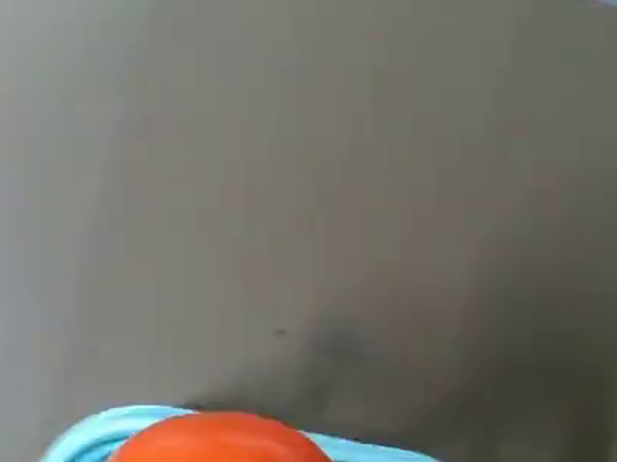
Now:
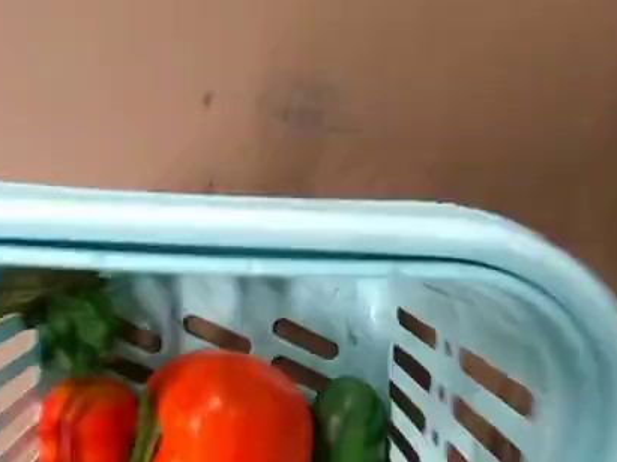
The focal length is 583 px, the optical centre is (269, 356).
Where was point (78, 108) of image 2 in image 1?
[195, 326]
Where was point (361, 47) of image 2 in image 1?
[375, 317]
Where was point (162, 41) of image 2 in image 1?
[255, 296]
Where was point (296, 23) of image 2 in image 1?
[338, 298]
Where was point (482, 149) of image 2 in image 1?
[444, 387]
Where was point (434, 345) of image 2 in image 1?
out of view
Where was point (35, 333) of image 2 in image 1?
out of view
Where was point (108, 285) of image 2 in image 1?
hidden
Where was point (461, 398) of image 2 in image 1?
out of view
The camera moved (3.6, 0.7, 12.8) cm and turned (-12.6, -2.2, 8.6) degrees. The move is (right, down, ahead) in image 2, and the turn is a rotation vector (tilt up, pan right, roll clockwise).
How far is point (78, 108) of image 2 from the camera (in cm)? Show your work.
In image 1: (195, 326)
Lens distortion: small
Corrected for the turn = (195, 326) rotated by (12.6, 2.2, -8.6) degrees = (202, 205)
Shift in x = 202 - 78 = 124 px
Pixels from centre = 202 - 269 = -67 px
Depth = (focal length · move right - pixels from centre · move ahead) / shift = (583 · 3.6 - (-67) · 12.8) / 124 = (2098.8 - (-857.6)) / 124 = 2956.4 / 124 = 23.8 cm
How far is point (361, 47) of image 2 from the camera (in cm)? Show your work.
In image 1: (375, 317)
Lens distortion: small
Corrected for the turn = (375, 317) rotated by (12.6, 2.2, -8.6) degrees = (386, 165)
Shift in y = 165 - 47 = 118 px
Pixels from centre = 165 - 356 = -191 px
Depth = (focal length · move down - pixels from centre · move ahead) / shift = (583 · 0.7 - (-191) · 12.8) / 118 = (408.1 - (-2444.8)) / 118 = 2852.9 / 118 = 24.2 cm
